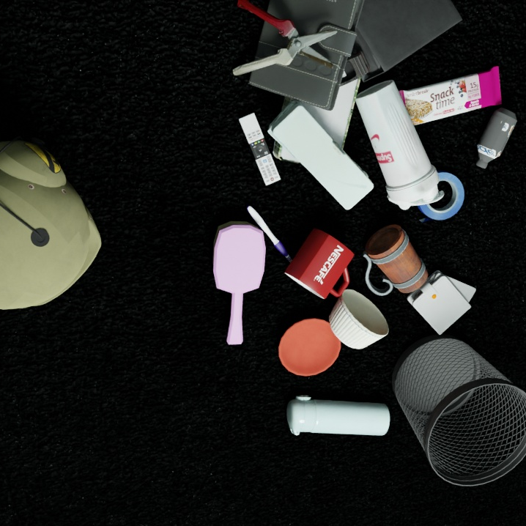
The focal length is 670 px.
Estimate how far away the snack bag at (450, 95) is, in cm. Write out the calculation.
Opposite edges: (406, 109), (500, 84)
Real size parallel to the image plane ≈ 17.3 cm
Apparent size = √((500 − 406)² + (109 − 84)²) = 97 px
Distance = focal length × real size ÷ apparent size = 670 × 17.3 ÷ 97 = 119.5 cm
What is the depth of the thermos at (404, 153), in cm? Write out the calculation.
Opposite edges: (378, 83), (419, 205)
Real size parallel to the image plane ≈ 22.4 cm
Apparent size = √((419 − 378)² + (205 − 83)²) = 129 px
Distance = focal length × real size ÷ apparent size = 670 × 22.4 ÷ 129 = 116.3 cm
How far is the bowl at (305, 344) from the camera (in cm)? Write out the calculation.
Opposite edges: (278, 347), (341, 347)
Real size parallel to the image plane ≈ 12.2 cm
Apparent size = 341 − 278 = 63 px
Distance = focal length × real size ÷ apparent size = 670 × 12.2 ÷ 63 = 129.7 cm
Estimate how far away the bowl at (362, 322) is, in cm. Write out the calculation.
Opposite edges: (343, 292), (386, 335)
Real size parallel to the image plane ≈ 11.6 cm
Apparent size = √((386 − 343)² + (335 − 292)²) = 61 px
Distance = focal length × real size ÷ apparent size = 670 × 11.6 ÷ 61 = 127.4 cm
